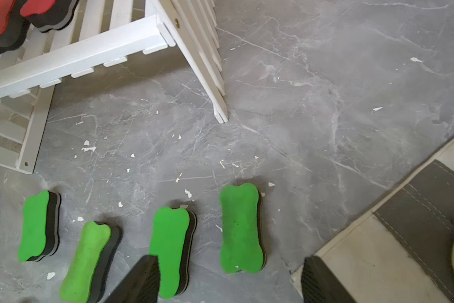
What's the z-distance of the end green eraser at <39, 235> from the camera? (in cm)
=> Approx. 28.6 centimetres
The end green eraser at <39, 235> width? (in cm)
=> Approx. 4.2 centimetres
